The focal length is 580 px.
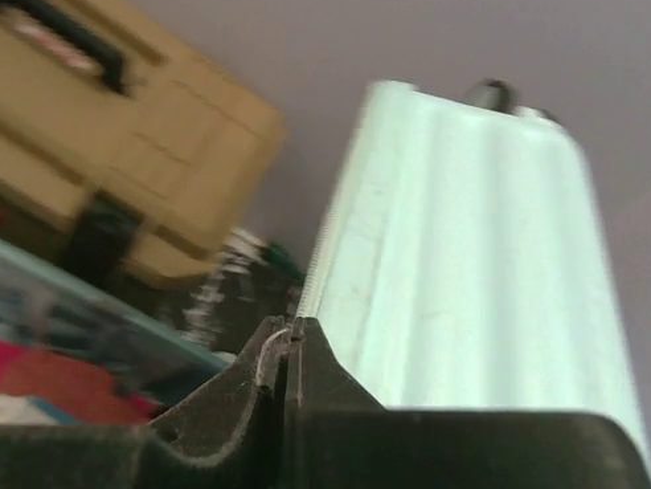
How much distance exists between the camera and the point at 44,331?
1.746 feet

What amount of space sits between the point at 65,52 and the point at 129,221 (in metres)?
0.17

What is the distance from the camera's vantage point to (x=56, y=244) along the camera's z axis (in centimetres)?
52.1

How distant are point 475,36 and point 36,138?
401 mm

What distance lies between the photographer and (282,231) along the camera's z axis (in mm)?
789

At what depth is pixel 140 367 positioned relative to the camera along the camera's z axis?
56.3cm

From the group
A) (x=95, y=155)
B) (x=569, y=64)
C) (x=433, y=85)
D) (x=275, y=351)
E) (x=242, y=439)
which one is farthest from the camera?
(x=433, y=85)

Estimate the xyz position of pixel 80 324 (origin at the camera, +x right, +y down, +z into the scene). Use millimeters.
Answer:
(-230, 74, 530)

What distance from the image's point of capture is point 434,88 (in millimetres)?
594

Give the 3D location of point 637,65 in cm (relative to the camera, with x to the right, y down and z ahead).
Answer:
(28.9, -16.5, 53.6)

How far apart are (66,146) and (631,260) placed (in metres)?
0.52

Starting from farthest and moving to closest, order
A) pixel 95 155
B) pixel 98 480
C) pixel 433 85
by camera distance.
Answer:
1. pixel 433 85
2. pixel 95 155
3. pixel 98 480

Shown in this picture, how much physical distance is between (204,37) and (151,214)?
0.759 ft

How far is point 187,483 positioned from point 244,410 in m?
0.04

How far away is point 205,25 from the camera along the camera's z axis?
59.6 centimetres

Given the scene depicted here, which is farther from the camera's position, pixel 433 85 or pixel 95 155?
pixel 433 85

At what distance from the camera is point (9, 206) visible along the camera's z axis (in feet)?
1.70

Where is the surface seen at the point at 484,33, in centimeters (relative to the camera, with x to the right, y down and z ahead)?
(15.0, -19.8, 54.7)

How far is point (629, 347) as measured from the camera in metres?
0.51

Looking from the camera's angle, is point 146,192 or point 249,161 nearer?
point 146,192

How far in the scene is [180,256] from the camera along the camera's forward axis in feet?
1.64

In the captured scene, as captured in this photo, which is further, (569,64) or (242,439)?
(569,64)

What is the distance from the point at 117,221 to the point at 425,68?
0.33 meters
